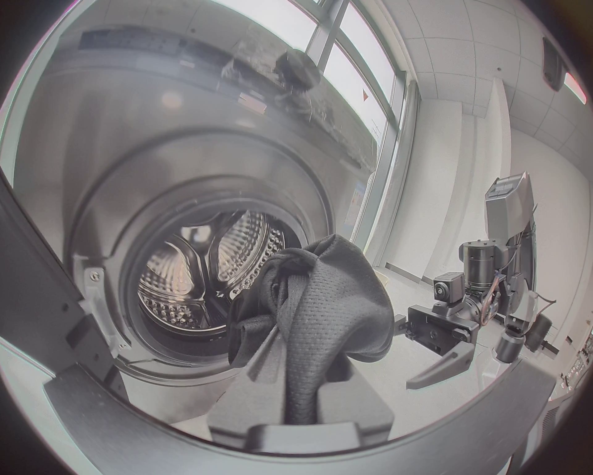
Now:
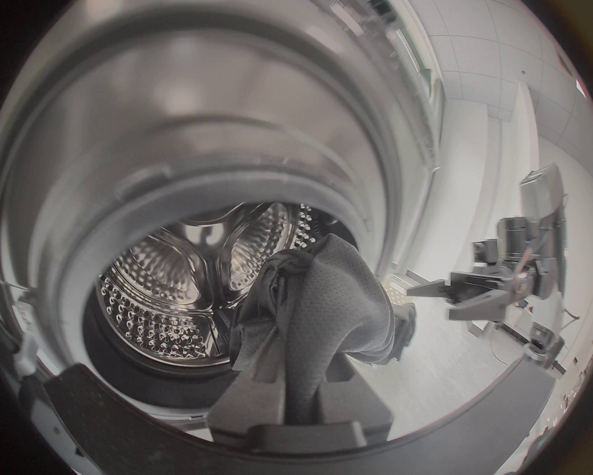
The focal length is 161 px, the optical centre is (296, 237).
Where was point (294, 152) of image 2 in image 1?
[245, 189]
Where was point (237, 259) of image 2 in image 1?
[222, 255]
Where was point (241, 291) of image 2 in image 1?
[228, 282]
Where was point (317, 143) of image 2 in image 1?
[257, 182]
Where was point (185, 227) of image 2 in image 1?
[182, 229]
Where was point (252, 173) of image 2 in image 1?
[227, 201]
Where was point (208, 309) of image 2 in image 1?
[201, 298]
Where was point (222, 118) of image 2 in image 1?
[213, 180]
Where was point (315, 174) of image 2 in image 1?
[256, 197]
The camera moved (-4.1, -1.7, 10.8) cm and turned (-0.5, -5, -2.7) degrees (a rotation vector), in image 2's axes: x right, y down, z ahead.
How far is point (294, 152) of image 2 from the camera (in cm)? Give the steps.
Match in image 1: (245, 189)
Lens distortion: too large to triangulate
Depth ≈ 7.9 cm
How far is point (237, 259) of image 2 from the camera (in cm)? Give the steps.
Match in image 1: (222, 255)
Lens distortion: small
With the camera's turn undone = (222, 255) rotated by (0.5, 5, 2.7) degrees = (238, 250)
Disparity in y = 250 − 259 = -9 px, too small to triangulate
Depth ≈ 41.0 cm
